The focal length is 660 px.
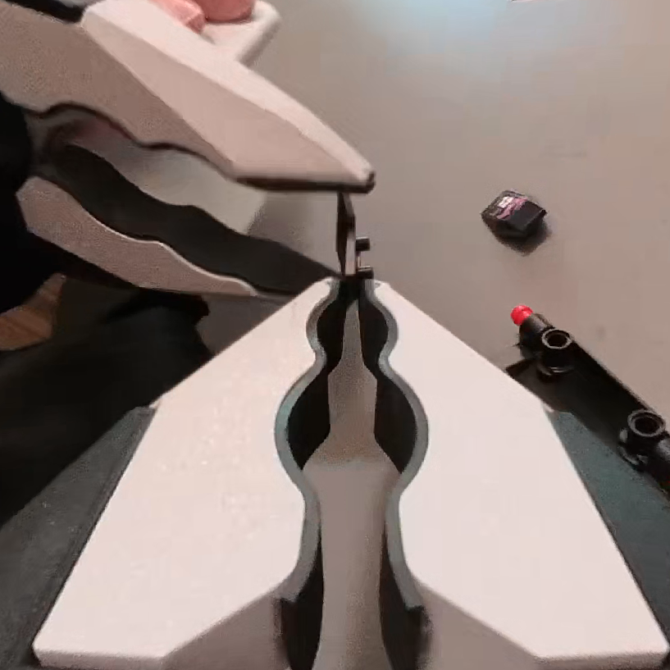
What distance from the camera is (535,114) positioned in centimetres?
22.6

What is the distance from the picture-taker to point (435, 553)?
0.07 meters

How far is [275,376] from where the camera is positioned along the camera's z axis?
0.333 feet

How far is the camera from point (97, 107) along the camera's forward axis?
14.7 centimetres

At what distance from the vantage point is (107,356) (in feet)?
0.98

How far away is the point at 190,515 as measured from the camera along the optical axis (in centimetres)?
7.8

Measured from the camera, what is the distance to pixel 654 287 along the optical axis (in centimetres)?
16.5

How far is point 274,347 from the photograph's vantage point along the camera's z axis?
108 mm
